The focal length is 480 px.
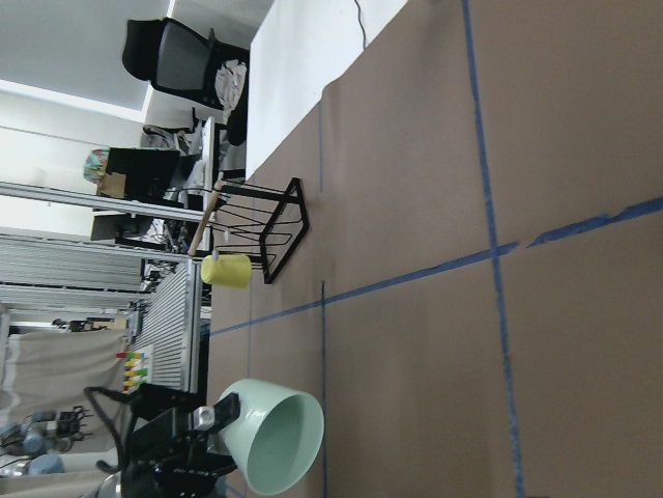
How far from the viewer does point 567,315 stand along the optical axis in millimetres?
419

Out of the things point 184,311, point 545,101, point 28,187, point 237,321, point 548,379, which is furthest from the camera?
point 184,311

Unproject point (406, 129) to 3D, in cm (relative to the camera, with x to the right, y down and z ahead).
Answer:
(10.3, -16.5, 66.7)

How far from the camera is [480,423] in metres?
0.493

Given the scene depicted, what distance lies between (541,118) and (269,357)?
29.81 inches

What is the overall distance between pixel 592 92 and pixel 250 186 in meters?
0.985

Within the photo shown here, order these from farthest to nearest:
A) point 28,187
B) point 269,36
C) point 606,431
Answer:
point 269,36 > point 28,187 > point 606,431

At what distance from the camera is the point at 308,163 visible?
963 mm

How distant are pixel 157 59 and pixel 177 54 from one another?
0.466ft

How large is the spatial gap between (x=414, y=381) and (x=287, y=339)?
16.49 inches

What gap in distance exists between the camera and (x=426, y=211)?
61.0 centimetres

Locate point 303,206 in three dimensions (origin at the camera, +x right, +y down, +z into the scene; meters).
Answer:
(-0.059, -0.080, 0.947)

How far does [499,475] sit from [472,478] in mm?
39

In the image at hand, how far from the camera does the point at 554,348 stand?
0.425 m

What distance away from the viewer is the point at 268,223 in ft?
3.571

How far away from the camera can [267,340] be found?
1.060 metres

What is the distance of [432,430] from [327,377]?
0.272 m

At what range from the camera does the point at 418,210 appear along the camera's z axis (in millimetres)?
626

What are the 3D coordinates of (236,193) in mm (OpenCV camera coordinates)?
(-180, -101, 896)

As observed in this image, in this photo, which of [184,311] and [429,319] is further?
[184,311]

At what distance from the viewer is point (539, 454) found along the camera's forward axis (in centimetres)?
42.7

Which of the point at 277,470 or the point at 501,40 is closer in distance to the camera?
the point at 277,470

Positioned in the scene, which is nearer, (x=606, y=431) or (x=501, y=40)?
(x=606, y=431)
